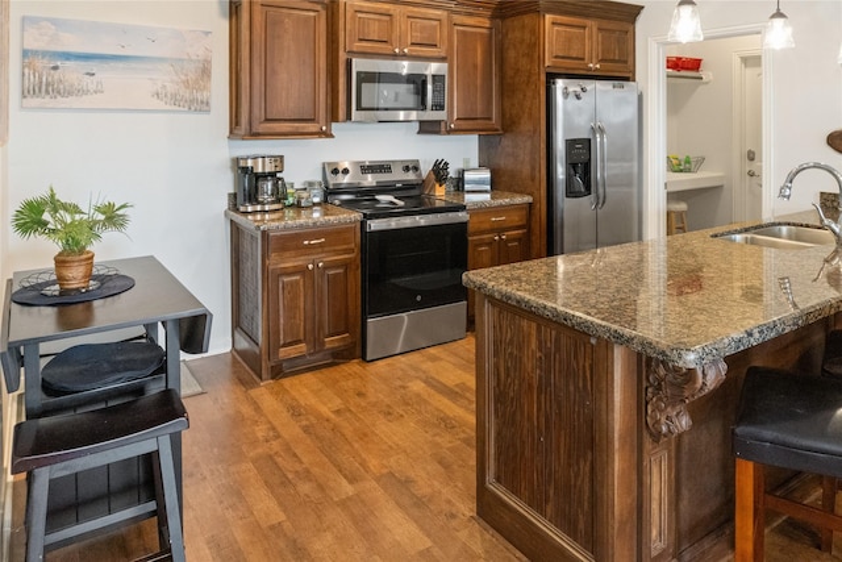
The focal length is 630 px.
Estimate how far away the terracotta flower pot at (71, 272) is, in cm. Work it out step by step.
Edge pixels: (72, 252), (72, 290)
Real span ≈ 12.7 cm
Apparent span = 290 − 252 = 38 px
Distance = focal length × real span ÷ apparent span = 630 × 12.7 ÷ 38 = 210.6 cm
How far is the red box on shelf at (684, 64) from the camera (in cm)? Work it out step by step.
Edge pixels: (665, 63), (702, 65)
Real span ≈ 35.8 cm
Apparent span = √((702 − 665)² + (65 − 63)²) = 37 px
Distance = focal length × real span ÷ apparent span = 630 × 35.8 ÷ 37 = 609.6 cm
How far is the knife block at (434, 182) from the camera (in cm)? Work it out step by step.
Edge pixels: (435, 168), (435, 196)
Real span ≈ 20.5 cm
Apparent span = 196 − 168 = 28 px
Distance = focal length × real span ÷ apparent span = 630 × 20.5 ÷ 28 = 461.2 cm
